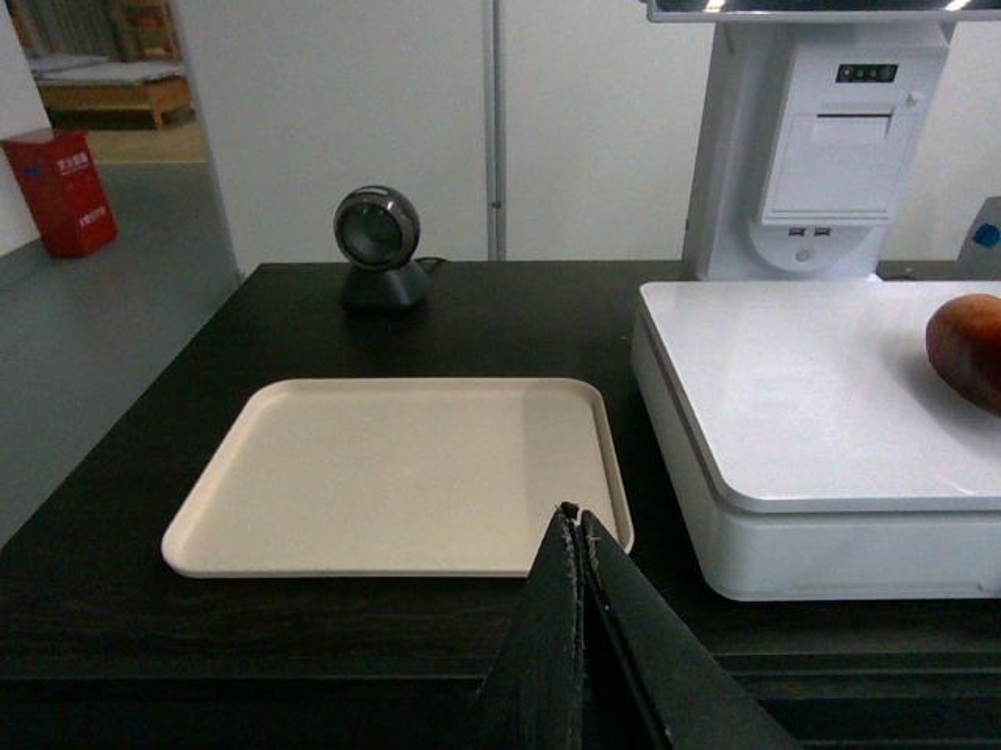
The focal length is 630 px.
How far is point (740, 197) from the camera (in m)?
0.589
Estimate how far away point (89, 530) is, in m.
0.425
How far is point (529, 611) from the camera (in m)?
0.076
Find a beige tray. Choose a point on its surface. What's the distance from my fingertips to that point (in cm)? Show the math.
Where the fingertips would meet: pixel (572, 530), depth: about 10.0 cm
Beige tray: pixel (335, 477), depth: about 46.8 cm
Ahead = object depth - fingertip depth = 46.8 - 10.0 = 36.8 cm
Right of the fingertips: about -14.5 cm
Down from the fingertips: about 4.4 cm
Straight-line distance = sqrt(ahead^2 + right^2 + down^2) = sqrt(36.8^2 + (-14.5)^2 + 4.4^2) = 39.8 cm
